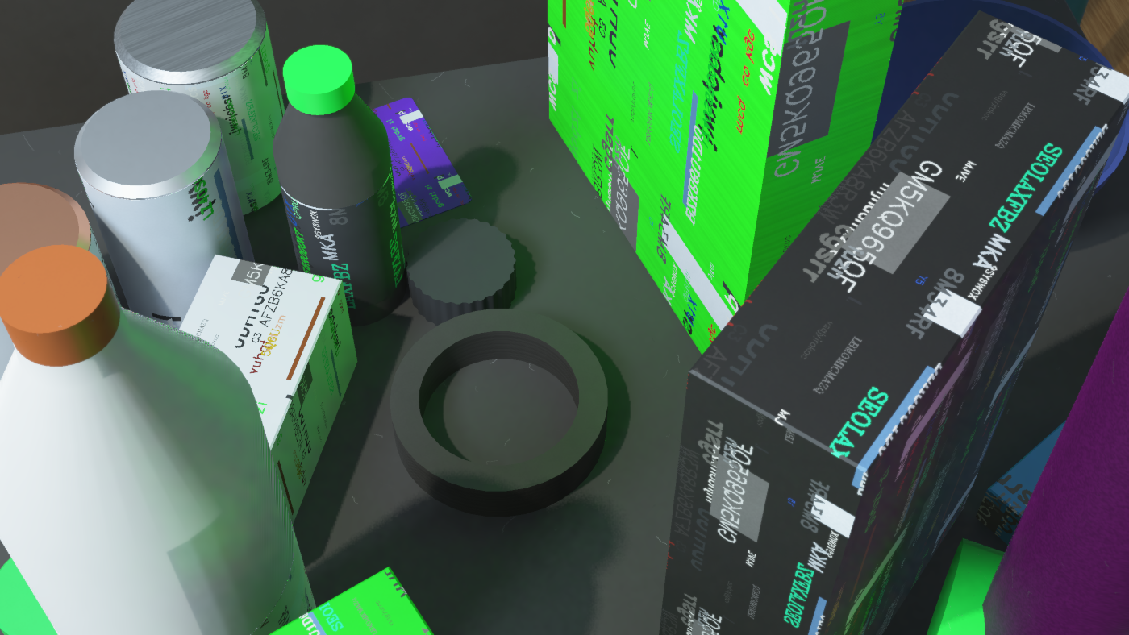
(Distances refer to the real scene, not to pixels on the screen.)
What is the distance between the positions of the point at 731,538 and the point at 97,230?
46.8cm

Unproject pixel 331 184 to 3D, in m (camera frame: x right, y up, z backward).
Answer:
(-0.105, 0.060, -0.716)

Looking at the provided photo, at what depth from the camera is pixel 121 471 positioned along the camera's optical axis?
1.495 ft

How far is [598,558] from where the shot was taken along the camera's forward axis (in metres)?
0.728

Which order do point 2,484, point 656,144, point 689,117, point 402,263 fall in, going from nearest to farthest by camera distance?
point 2,484
point 689,117
point 656,144
point 402,263

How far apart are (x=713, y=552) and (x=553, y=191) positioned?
1.232ft

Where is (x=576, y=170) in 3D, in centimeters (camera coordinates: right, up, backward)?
(0.7, 8.0, -86.6)

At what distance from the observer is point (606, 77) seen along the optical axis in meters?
0.776

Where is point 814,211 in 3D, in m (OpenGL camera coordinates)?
(0.107, 0.046, -0.684)

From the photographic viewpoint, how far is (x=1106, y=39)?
2.250 m

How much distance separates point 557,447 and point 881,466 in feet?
1.006

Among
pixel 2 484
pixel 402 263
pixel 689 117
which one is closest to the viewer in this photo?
pixel 2 484

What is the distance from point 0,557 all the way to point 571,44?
37.0 centimetres

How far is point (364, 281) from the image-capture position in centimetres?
77.7

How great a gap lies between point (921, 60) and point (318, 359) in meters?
0.377

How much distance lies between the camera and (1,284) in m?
0.430

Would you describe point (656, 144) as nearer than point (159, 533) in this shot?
No

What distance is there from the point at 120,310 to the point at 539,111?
47.4cm

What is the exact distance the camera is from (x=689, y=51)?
0.670 meters

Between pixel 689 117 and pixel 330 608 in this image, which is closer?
pixel 330 608

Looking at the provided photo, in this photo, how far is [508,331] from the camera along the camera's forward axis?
0.774 metres

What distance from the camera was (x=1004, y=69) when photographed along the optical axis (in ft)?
1.692
